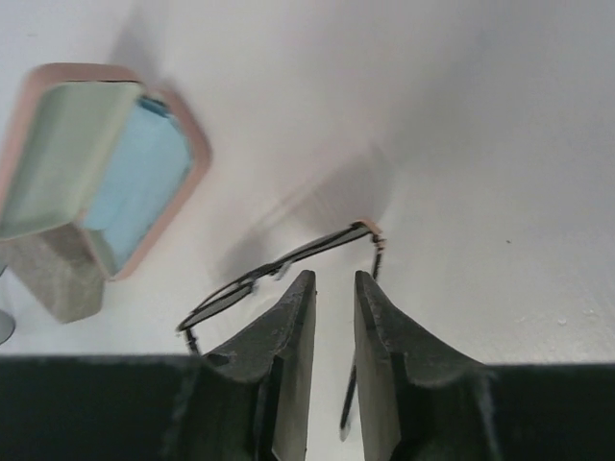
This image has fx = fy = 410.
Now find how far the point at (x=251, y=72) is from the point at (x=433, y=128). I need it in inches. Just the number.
5
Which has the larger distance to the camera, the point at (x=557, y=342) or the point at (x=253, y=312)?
point at (x=253, y=312)
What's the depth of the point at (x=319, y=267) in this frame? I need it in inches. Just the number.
9
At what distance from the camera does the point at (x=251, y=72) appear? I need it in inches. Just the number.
10
